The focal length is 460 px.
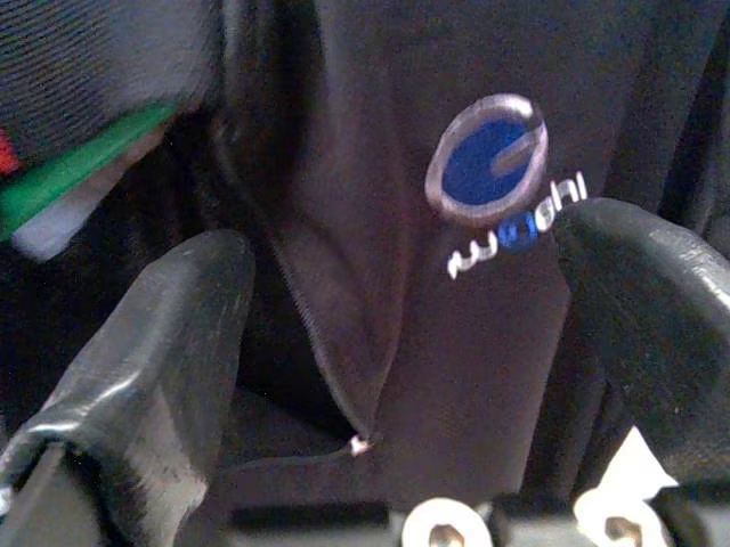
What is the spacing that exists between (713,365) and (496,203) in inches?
3.47

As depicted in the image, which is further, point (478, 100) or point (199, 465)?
point (478, 100)

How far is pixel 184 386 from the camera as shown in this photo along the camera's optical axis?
0.06 metres

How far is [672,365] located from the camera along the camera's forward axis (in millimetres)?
68

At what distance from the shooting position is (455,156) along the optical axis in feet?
0.45

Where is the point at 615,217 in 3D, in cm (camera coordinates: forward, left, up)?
(8.1, -4.4, 0.9)

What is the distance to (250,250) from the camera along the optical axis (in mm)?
84

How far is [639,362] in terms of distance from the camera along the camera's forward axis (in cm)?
7.5

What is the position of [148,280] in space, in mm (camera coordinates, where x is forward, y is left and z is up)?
(70, 33, -2)

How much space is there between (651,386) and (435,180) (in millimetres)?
84

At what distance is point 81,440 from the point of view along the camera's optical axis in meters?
0.05

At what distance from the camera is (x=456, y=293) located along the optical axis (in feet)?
0.52

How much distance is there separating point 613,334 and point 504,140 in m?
0.07

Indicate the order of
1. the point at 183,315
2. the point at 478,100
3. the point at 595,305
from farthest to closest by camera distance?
the point at 478,100 → the point at 595,305 → the point at 183,315

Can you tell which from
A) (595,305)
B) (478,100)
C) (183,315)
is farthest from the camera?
(478,100)

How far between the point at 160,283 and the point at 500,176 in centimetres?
10.5

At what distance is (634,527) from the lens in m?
0.06

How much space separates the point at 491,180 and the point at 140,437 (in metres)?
0.12

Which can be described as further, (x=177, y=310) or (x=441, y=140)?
(x=441, y=140)

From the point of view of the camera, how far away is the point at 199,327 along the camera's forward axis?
67mm

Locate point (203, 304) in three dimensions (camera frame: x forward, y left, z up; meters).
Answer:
(0.069, 0.024, -0.005)
